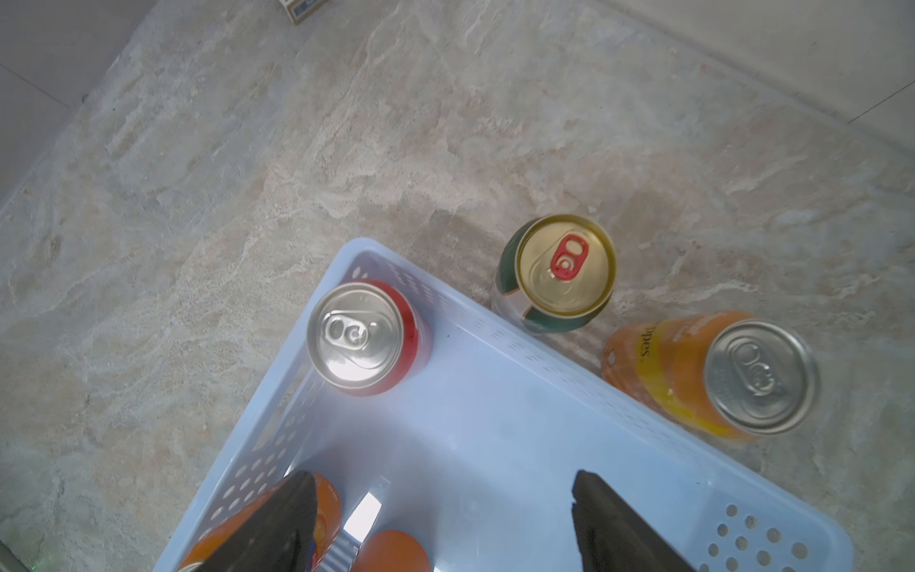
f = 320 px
Determine the distance from the orange can @ column 722, row 370 to the green can @ column 551, row 289. 3.7 in
How much jaw opening does the green can @ column 551, row 289 require? 2.4 in
What depth would a depth sensor at the camera report for the orange can @ column 722, row 370? 6.5 in
